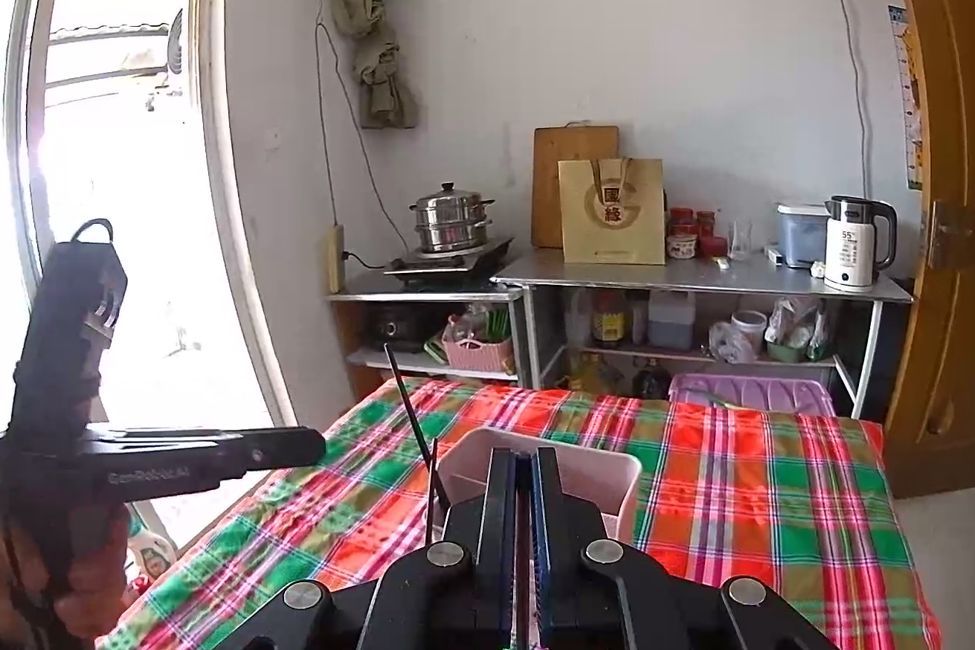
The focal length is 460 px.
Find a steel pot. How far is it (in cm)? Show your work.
Pixel: (452, 219)
Edges: (416, 221), (487, 212)
Apparent size = sqrt((487 - 416)^2 + (221 - 212)^2) = 72 px
Actual size: about 24.1 cm
Distance = focal length * actual size / apparent size = 460 * 24.1 / 72 = 154.0 cm
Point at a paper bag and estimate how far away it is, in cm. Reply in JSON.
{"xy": [613, 202], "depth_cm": 128.4}
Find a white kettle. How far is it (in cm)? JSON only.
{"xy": [853, 236], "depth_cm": 89.7}
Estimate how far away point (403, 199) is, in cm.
182.1
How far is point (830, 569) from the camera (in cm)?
32.1
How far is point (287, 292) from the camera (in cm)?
138.6
